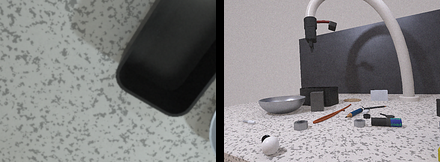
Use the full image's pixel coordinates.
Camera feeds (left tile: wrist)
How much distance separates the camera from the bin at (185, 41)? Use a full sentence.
Along the camera's viewing axis, the bin at (185, 41) is 15 inches out.
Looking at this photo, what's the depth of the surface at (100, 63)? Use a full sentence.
Seen from the camera, the surface at (100, 63) lies at a depth of 16 inches.
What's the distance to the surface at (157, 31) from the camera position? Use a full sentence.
The surface at (157, 31) has a depth from the camera of 15 inches.
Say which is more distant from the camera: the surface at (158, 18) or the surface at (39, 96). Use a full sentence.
Of the surface at (158, 18) and the surface at (39, 96), the one sitting further away is the surface at (39, 96).
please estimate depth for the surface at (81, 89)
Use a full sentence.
In this image, the depth of the surface at (81, 89) is roughly 17 inches.
